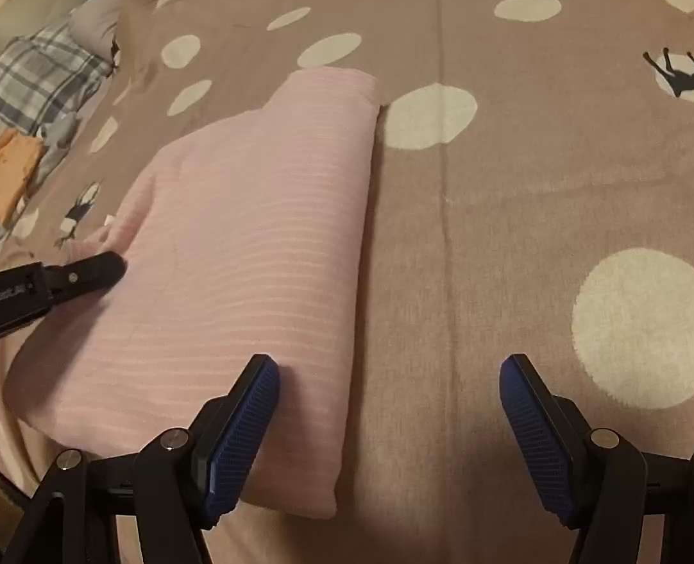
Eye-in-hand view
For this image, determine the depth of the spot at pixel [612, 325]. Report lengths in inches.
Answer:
4.9 inches
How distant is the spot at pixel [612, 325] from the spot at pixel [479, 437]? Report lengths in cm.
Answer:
6.6 centimetres
